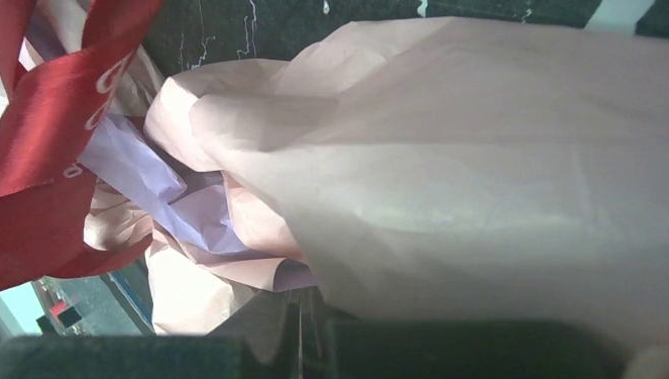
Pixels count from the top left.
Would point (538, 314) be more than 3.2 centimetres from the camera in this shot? Yes.
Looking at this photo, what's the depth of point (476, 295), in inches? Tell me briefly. From the lens, point (476, 295) is about 2.6 inches away.
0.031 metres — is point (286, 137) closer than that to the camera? No.
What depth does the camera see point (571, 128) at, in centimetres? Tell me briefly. In camera coordinates, point (571, 128) has a depth of 6.1 centimetres.
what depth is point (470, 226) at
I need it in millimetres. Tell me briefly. The z-distance from the camera to point (470, 226) is 61 millimetres.
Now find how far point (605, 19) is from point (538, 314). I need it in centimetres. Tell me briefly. The 3D distance between point (538, 314) and point (605, 19) comes to 4.6 centimetres.
